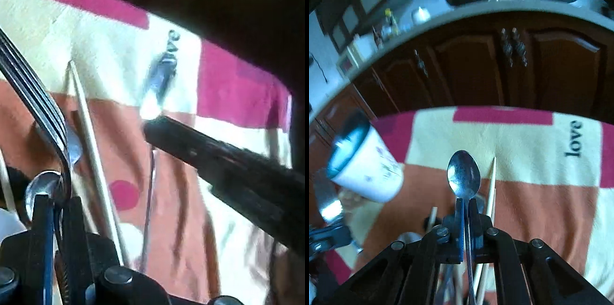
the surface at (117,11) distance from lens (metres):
0.33
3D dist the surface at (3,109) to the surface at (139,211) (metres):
0.14
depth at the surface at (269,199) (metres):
0.15
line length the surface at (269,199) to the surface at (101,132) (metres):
0.19
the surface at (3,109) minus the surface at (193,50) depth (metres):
-0.15
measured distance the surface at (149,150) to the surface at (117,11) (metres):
0.14
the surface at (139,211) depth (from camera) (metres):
0.31
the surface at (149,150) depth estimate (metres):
0.34
